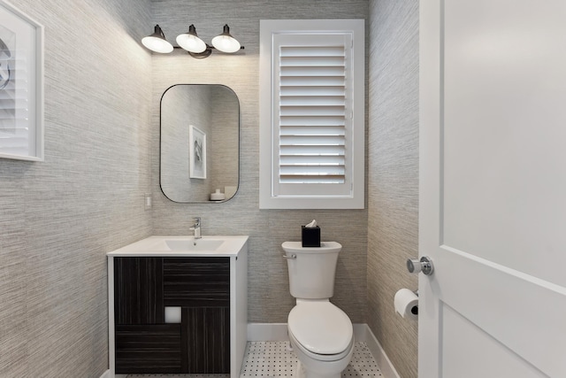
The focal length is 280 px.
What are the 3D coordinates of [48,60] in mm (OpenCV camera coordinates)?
(-996, -544, 1194)

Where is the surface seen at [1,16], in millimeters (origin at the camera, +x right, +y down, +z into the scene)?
(-970, -594, 970)

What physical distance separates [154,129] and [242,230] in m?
1.02

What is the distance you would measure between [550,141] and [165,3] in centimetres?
245

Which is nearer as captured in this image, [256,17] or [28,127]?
[28,127]

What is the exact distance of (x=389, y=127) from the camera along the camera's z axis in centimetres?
165

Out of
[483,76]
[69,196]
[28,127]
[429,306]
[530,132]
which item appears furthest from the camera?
[69,196]

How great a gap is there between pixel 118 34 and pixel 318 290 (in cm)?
205

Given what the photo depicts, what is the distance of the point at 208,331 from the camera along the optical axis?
1.59 m

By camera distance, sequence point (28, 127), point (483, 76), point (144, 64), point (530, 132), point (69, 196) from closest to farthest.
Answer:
point (530, 132) → point (483, 76) → point (28, 127) → point (69, 196) → point (144, 64)

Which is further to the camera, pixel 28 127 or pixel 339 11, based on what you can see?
pixel 339 11

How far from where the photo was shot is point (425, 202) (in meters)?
0.89

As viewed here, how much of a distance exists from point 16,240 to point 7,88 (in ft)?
1.83

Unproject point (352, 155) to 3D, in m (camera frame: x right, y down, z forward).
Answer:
(0.51, -0.25, 2.08)

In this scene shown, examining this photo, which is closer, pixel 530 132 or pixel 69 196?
pixel 530 132

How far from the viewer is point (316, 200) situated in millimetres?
2082

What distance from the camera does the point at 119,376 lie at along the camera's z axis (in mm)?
1663

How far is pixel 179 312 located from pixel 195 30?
70.5 inches

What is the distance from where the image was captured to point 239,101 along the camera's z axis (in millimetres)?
2107

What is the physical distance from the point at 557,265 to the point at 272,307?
1.89 meters

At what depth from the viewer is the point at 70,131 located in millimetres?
1331

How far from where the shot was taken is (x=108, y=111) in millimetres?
1623

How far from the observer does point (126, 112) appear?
182cm
